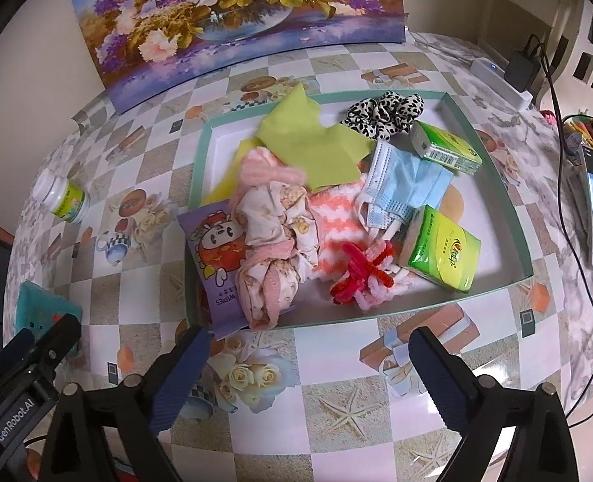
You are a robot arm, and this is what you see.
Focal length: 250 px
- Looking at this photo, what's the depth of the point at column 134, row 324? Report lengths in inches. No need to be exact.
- 8 in.
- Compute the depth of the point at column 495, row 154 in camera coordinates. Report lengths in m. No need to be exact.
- 0.22 m.
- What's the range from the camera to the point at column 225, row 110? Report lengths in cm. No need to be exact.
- 30 cm.
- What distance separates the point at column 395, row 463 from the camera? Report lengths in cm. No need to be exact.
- 13 cm.
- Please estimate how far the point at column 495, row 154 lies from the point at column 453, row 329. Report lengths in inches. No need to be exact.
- 8 in.
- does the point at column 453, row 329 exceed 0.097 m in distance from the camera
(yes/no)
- Yes.
